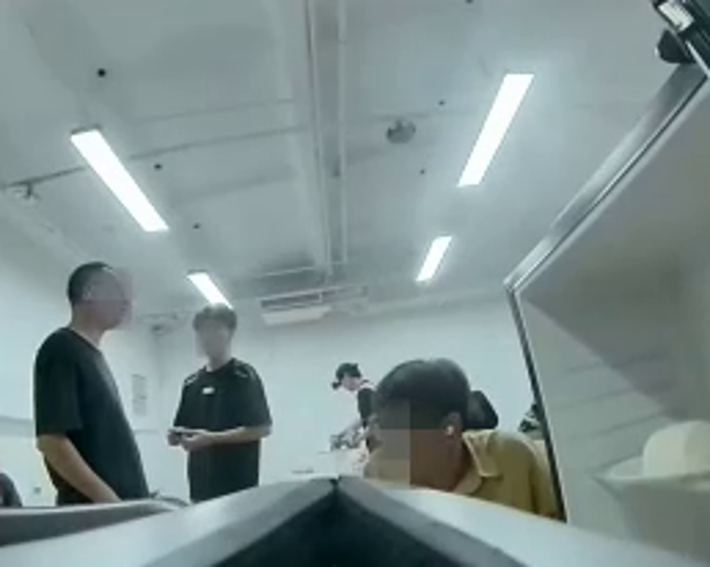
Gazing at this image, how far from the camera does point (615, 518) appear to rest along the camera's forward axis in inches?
15.22

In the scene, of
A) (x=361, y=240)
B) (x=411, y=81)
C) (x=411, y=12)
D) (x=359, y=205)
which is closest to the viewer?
(x=411, y=12)

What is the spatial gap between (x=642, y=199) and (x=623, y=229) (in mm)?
55

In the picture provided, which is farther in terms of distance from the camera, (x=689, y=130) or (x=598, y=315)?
(x=598, y=315)

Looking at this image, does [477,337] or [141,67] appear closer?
[141,67]

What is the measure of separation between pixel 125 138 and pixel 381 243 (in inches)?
111.64

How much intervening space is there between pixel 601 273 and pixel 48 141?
3275 millimetres

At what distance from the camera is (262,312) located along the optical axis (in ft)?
16.479

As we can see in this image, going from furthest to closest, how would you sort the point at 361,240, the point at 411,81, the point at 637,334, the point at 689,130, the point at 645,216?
the point at 361,240, the point at 411,81, the point at 637,334, the point at 645,216, the point at 689,130

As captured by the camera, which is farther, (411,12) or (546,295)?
(411,12)

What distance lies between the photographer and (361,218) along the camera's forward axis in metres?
4.111

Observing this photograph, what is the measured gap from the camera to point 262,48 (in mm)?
2209

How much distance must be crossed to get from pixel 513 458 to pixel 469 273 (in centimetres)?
455.7

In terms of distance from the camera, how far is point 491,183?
3736mm

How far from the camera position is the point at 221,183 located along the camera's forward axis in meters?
3.254

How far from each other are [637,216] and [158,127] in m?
2.961

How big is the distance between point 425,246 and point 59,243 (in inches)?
153.58

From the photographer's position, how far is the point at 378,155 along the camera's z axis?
3.252 meters

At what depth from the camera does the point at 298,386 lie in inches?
187.36

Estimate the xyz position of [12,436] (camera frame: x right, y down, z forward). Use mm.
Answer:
(-2906, 1310, 2790)

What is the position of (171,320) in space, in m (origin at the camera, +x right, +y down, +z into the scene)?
(-2.311, 0.473, 4.956)

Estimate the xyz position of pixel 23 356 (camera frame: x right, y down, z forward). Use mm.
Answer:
(-2957, 657, 3071)

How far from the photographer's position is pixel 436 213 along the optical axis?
4.145 m
